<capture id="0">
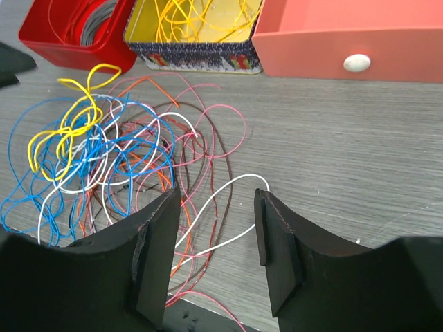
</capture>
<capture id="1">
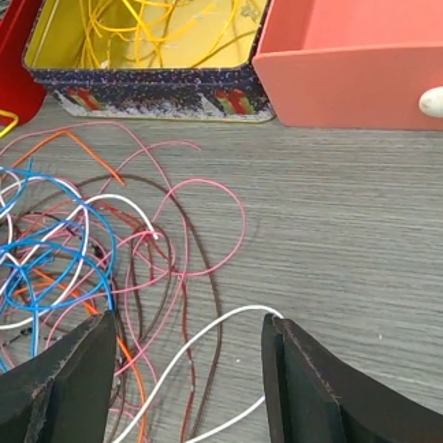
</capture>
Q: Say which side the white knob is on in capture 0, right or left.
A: Right.
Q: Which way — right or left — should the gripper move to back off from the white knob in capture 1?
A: Left.
